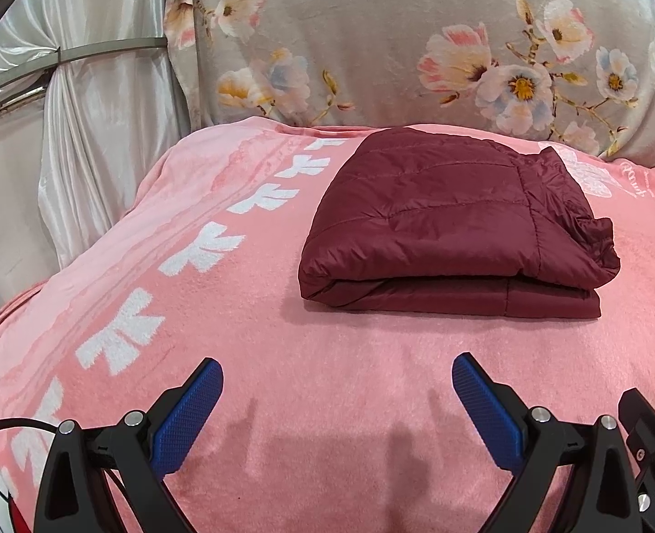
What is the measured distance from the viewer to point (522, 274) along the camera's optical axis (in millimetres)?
159

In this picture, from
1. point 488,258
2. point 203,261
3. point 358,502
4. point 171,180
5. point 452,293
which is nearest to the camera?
point 358,502

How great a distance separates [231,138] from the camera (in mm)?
627

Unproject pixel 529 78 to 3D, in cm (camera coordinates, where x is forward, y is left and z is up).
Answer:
(42.3, -47.3, 45.3)

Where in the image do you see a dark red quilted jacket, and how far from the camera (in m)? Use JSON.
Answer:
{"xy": [445, 219], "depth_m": 0.170}

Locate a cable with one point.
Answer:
(10, 423)

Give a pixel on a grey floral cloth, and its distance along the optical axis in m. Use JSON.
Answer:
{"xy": [427, 50], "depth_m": 0.461}

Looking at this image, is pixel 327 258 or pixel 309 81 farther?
pixel 309 81

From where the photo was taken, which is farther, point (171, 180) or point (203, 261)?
point (171, 180)

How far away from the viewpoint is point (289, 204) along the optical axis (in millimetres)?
406

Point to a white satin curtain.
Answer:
(83, 128)

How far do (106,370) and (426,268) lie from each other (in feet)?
0.894

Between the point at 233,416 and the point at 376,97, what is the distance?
0.704m

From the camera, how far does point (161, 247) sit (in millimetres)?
356

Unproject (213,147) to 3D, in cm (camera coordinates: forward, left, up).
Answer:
(60.2, 27.6, 29.0)

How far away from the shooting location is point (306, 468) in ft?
0.379

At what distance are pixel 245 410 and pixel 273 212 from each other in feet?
0.953

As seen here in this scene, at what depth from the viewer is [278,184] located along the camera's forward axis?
0.494 meters

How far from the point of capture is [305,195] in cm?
43.0

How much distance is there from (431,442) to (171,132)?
87.0 centimetres

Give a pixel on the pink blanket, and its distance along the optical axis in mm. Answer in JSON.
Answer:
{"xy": [335, 412], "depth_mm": 142}

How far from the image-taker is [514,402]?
6.7 cm
